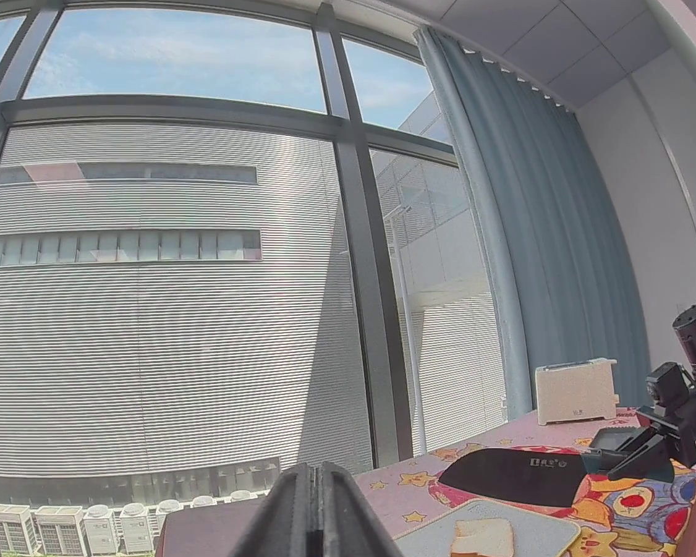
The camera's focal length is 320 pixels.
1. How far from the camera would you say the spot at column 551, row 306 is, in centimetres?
approx. 140.9 cm
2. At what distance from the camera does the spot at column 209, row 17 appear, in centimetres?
approx. 132.5 cm
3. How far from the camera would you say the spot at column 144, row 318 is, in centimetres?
approx. 88.6 cm
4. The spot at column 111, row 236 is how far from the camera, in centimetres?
approx. 88.6 cm
